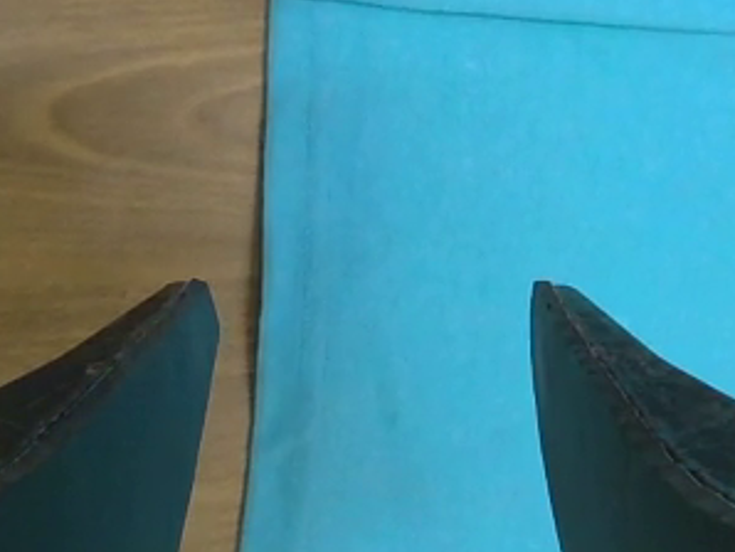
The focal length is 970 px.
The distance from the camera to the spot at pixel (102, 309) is 23 centimeters.
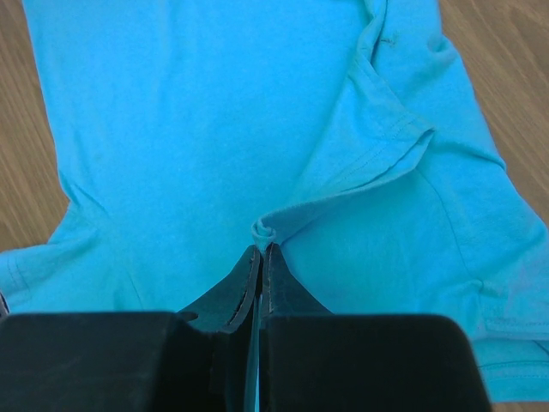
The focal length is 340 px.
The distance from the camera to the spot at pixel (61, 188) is 29 centimeters.
